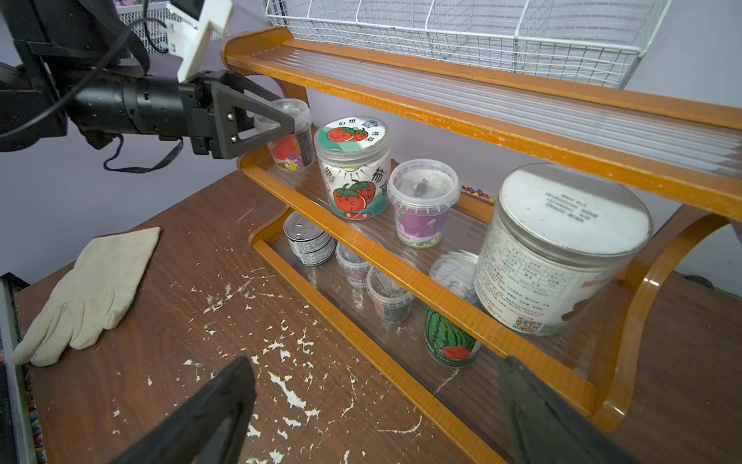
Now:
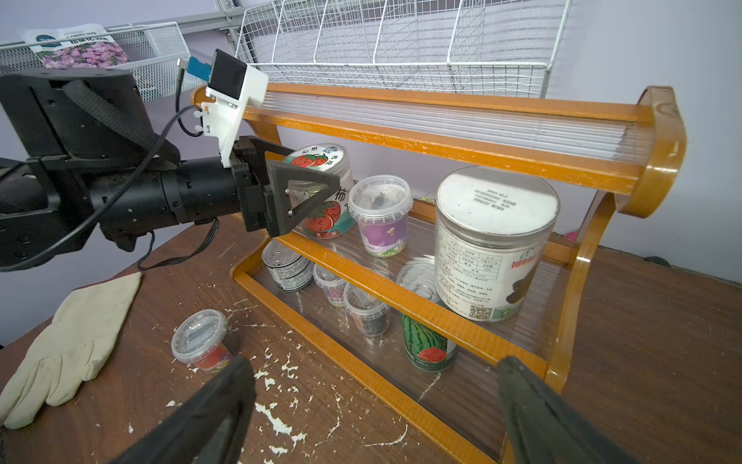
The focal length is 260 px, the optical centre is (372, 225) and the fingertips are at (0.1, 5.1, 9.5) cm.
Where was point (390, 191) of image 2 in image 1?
[434, 178]
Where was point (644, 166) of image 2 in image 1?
out of view
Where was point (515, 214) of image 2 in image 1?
[598, 229]
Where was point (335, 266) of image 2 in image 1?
[362, 250]
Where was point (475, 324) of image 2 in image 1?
[517, 334]
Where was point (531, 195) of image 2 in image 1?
[616, 207]
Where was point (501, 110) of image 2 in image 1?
[574, 99]
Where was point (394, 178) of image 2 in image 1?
[440, 164]
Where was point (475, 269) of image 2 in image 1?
[536, 282]
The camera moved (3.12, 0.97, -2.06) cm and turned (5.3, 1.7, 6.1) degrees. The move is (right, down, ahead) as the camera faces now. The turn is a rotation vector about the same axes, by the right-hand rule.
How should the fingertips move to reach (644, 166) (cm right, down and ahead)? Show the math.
In image 1: out of view, so can't triangulate
Estimated depth ≈ 12.3 cm
Right of the camera ≈ 12.9 cm
Down from the camera ≈ -2.6 cm
Offset = (right, down, depth) - fingertips = (12.9, -2.6, 12.3) - (0.1, 5.1, 9.5) = (12.8, -7.7, 2.8) cm
Is that point where the fingertips would close? no
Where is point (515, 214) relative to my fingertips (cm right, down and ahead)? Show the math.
In image 1: (598, 229)
Lens distortion: small
Without the rotation = (598, 229) rotated by (-5.3, -1.7, -6.1) degrees = (586, 230)
Parallax in x = 586 - 515 = 71 px
Pixels from centre = 586 - 372 = 214 px
Depth = (focal length · move right - pixels from centre · move ahead) / parallax = (260 · 3.12 - 214 · (-2.06)) / 71 = (811.2 - (-440.84)) / 71 = 1252.04 / 71 = 17.6 cm
Right of the camera = (x - centre x) · depth / focal length = (515 - 372) · 17.6 / 260 = 9.7 cm
Down from the camera = (y - centre y) · depth / focal length = (214 - 225) · 17.6 / 260 = -0.7 cm
Offset = (right, down, depth) - fingertips = (9.7, -0.7, 17.6) - (0.1, 5.1, 9.5) = (9.6, -5.8, 8.1) cm
Is that point where the fingertips would close? no
